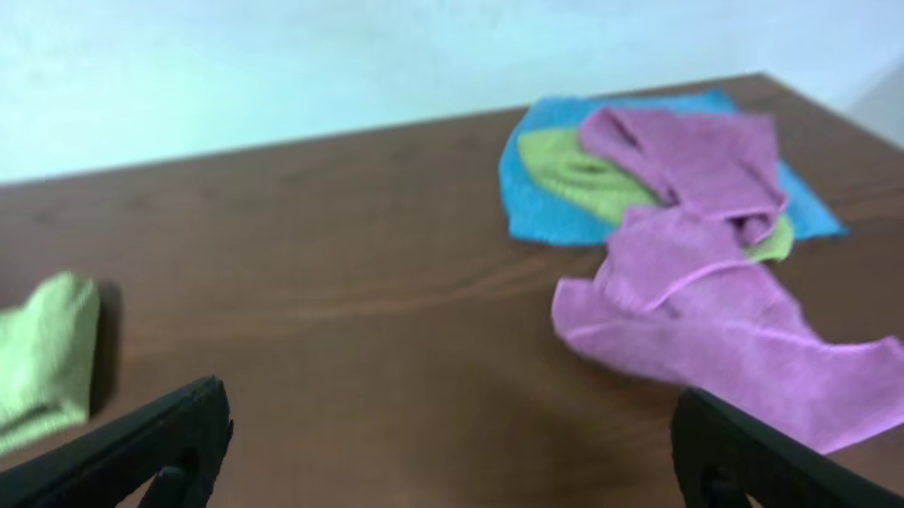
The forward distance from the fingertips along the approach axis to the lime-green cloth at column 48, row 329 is 0.23 meters.
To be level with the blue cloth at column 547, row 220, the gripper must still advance 0.35 meters.
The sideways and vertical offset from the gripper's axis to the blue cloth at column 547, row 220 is 0.10 meters right and 0.09 meters down.
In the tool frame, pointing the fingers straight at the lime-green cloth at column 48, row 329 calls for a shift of 0.32 meters left and 0.13 meters down.
